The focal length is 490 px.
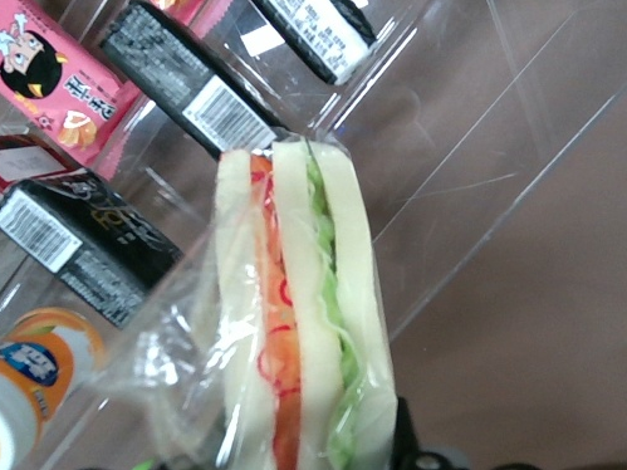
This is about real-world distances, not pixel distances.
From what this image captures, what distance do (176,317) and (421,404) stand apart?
272 millimetres

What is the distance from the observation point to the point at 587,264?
1.088 ft

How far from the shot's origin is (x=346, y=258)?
15.1cm

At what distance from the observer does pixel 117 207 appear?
240 millimetres

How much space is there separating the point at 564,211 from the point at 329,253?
0.798 feet

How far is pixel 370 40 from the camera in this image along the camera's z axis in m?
0.18

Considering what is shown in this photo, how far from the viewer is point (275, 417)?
126 mm

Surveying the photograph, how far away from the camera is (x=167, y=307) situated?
0.16m

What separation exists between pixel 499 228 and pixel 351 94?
13.7cm

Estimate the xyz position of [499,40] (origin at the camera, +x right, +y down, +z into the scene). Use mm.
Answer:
(119, -124, 304)

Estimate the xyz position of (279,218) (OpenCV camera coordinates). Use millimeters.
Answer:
(-11, -5, 157)

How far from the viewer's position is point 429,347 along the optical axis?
35.8 centimetres

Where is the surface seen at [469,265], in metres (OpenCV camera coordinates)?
(0.112, 0.022, 0.341)

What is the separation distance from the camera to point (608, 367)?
1.140 ft

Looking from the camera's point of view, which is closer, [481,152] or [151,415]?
[151,415]

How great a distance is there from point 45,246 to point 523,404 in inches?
13.34

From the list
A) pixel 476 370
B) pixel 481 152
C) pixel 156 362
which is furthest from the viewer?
pixel 476 370

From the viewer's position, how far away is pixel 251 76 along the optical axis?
12.70 inches

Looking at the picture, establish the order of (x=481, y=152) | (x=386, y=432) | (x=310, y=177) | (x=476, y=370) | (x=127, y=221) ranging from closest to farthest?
1. (x=386, y=432)
2. (x=310, y=177)
3. (x=127, y=221)
4. (x=481, y=152)
5. (x=476, y=370)

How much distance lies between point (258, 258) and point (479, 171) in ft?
0.73

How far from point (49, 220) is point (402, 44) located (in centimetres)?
22.8

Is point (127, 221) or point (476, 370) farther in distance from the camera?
point (476, 370)

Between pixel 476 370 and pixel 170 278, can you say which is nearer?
pixel 170 278
